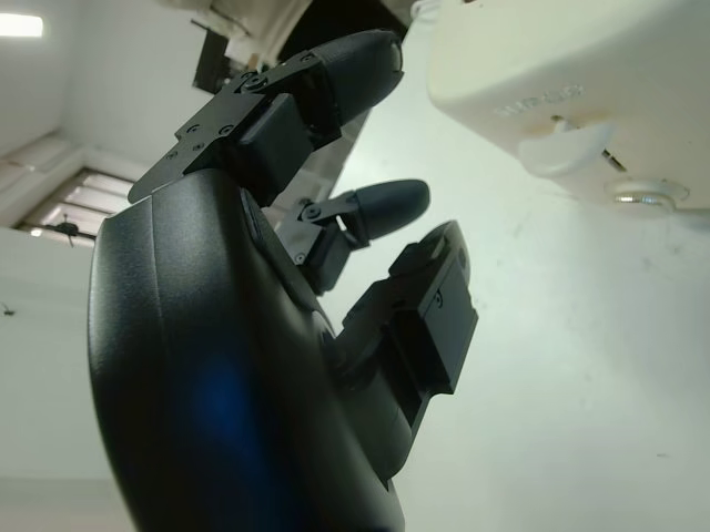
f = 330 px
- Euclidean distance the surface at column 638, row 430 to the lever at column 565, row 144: 16.9 cm
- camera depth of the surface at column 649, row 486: 17.0 cm
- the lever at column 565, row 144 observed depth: 13.7 cm
